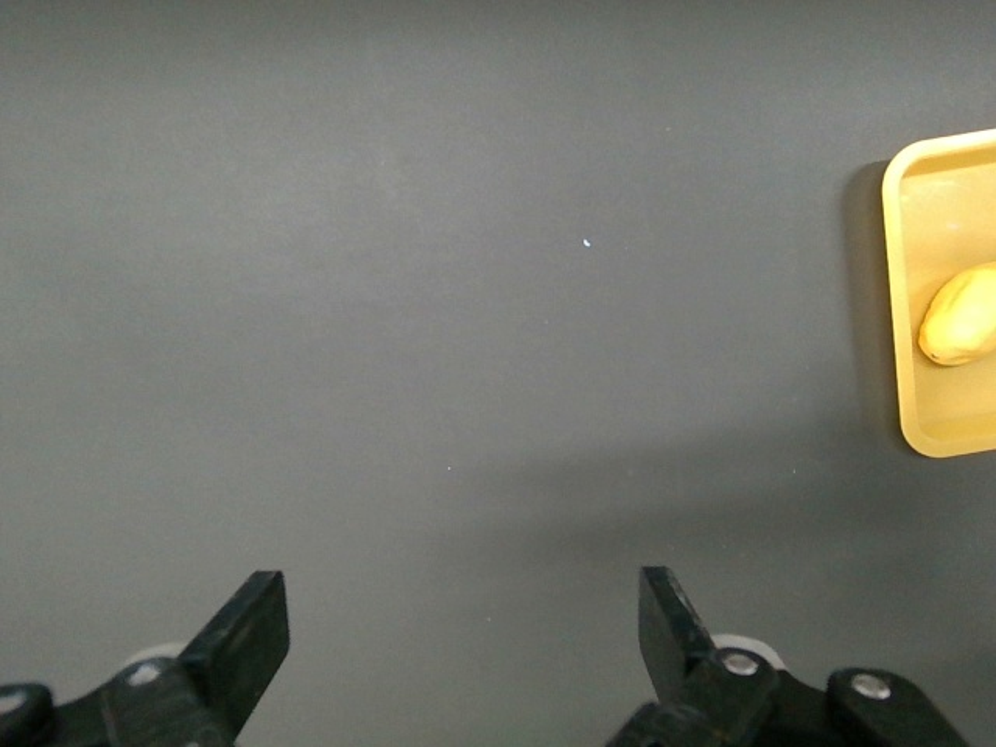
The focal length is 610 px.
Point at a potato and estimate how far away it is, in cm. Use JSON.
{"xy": [962, 316], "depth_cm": 48.2}
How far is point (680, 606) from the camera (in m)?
0.127
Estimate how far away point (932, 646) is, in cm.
56.2
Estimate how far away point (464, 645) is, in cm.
54.8
